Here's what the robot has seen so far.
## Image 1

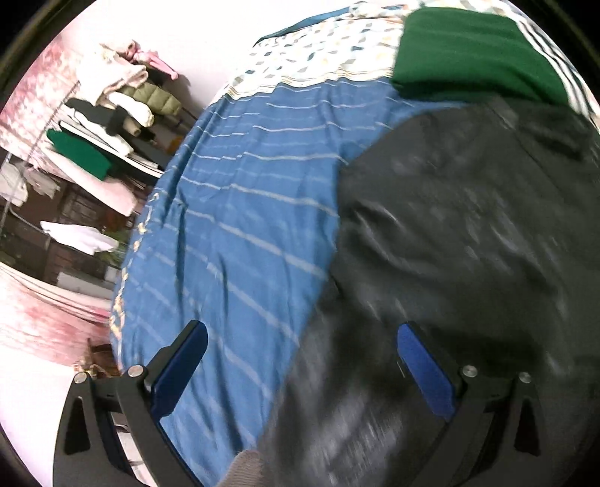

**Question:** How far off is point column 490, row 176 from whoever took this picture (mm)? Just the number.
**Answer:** 164

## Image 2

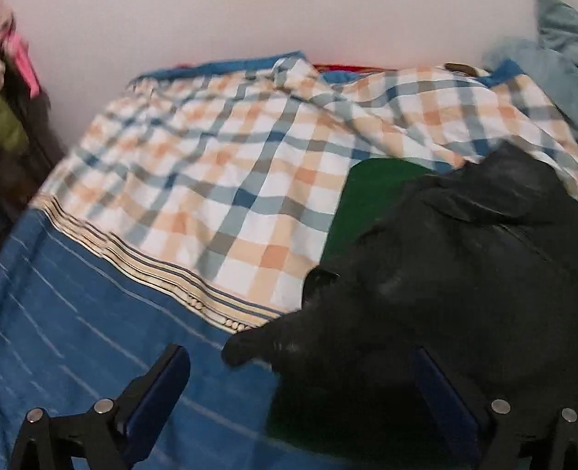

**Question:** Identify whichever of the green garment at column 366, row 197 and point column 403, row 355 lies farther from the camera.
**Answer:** green garment at column 366, row 197

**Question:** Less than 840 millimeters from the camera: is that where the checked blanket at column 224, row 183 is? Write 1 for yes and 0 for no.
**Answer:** 1

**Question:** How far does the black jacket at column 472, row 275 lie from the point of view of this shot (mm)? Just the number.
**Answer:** 178

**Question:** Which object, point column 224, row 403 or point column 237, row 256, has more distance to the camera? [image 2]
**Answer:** point column 237, row 256

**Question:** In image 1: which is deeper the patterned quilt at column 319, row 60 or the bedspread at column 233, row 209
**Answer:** patterned quilt

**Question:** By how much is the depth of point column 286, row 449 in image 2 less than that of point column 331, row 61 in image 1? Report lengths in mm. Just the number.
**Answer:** 211

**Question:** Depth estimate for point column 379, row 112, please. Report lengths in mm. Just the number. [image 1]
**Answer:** 274

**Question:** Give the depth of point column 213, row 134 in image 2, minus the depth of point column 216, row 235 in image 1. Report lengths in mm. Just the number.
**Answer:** 155

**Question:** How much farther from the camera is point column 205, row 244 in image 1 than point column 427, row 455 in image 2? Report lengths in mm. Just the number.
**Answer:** 202

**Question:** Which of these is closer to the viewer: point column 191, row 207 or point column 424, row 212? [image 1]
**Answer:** point column 424, row 212

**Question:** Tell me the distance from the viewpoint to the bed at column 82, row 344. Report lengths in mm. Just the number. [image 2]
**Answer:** 265

